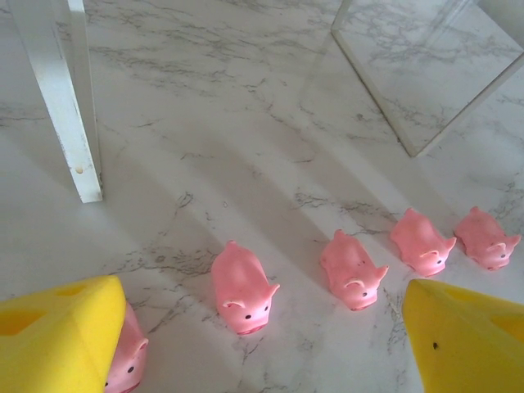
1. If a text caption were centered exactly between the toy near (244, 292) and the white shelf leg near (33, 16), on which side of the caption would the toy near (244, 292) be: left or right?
Right.
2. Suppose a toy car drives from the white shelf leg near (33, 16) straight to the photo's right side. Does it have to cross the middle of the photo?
Yes.
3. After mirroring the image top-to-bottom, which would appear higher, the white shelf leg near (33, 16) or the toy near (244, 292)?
The toy.
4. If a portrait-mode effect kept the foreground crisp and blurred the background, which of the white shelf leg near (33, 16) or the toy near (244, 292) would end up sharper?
The white shelf leg.
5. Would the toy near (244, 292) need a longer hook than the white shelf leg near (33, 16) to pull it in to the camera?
Yes.
